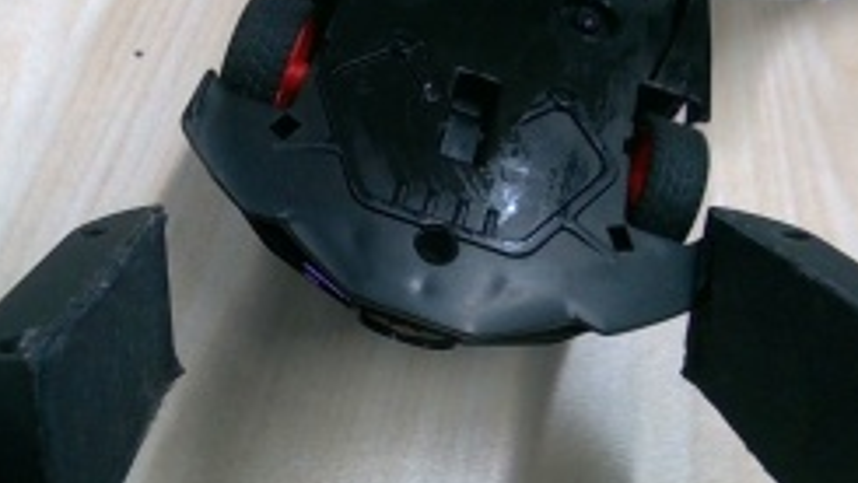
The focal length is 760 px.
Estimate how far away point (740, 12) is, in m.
0.17
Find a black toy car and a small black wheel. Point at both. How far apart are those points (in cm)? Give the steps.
Black toy car: pixel (453, 152), depth ≈ 8.5 cm
Small black wheel: pixel (670, 152), depth ≈ 8.7 cm
Gap in the image plane ≈ 2.5 cm
Depth gap = 8.7 - 8.5 = 0.2 cm
Straight-line distance = √(gap in the image plane² + depth gap²) = √(2.5² + 0.2²) = 2.5 cm
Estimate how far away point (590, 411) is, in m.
0.12
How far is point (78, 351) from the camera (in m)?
0.07
